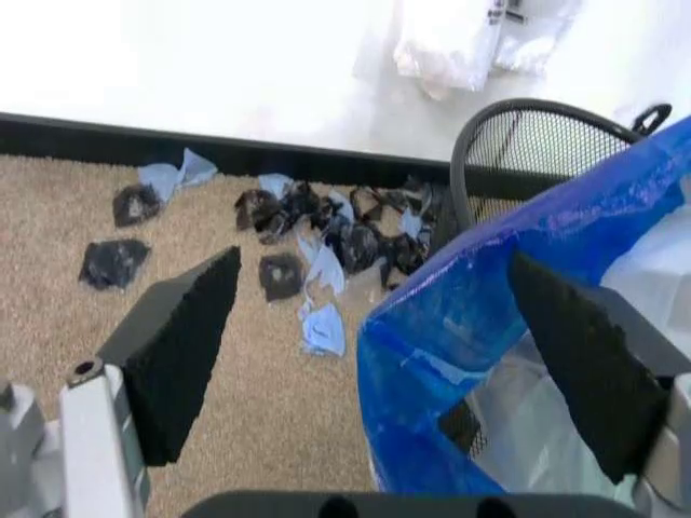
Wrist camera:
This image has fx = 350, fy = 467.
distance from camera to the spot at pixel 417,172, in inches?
about 23.7 in
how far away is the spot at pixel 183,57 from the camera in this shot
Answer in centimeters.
about 45.1 cm
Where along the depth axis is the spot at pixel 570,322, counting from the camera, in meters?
about 0.094 m
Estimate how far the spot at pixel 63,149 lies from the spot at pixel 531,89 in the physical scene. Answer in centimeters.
about 70.2 cm
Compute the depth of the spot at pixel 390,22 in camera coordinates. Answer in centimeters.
about 45.6 cm
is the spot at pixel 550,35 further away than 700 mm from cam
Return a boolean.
false
